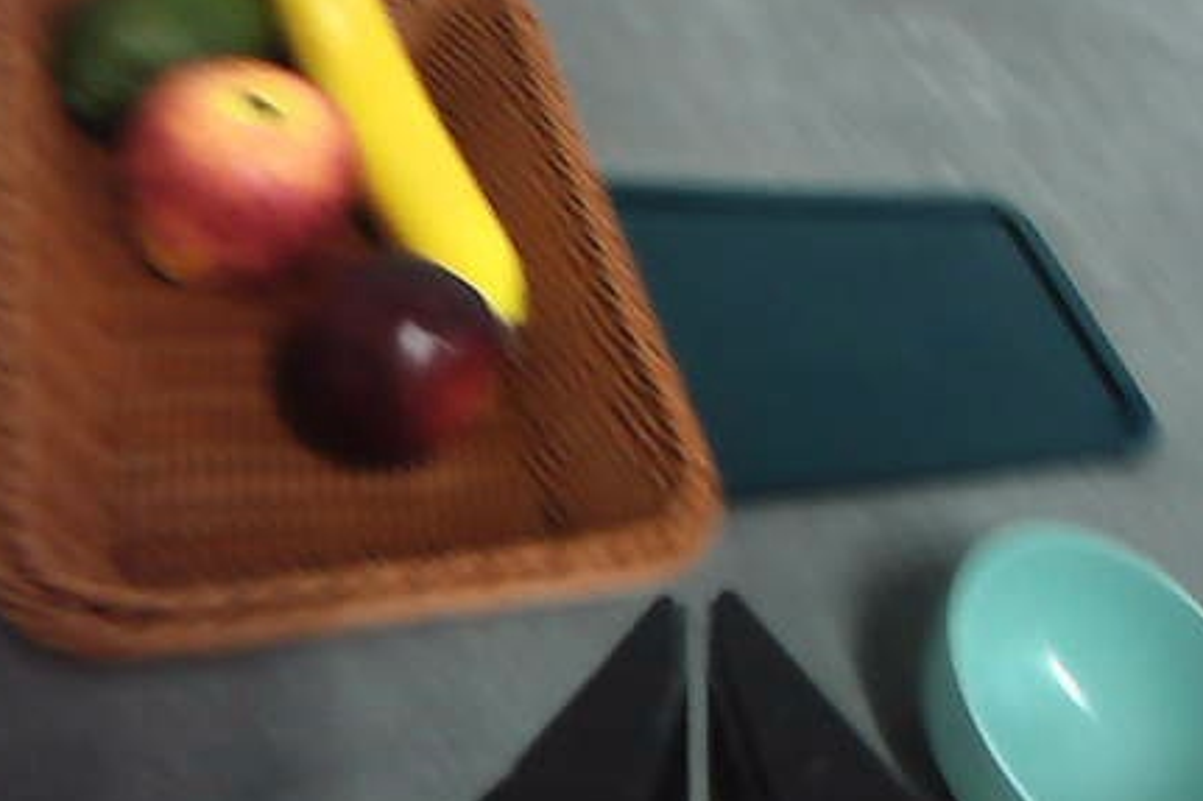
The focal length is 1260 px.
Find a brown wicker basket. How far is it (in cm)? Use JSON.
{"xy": [48, 470], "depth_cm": 31.8}
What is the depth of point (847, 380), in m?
0.527
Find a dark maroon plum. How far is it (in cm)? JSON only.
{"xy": [392, 358], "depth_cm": 36.3}
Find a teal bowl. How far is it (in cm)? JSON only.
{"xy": [1103, 749], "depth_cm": 45.5}
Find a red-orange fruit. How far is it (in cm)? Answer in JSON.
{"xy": [235, 166], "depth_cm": 37.6}
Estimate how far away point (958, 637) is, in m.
0.407
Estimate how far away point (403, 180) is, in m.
0.431
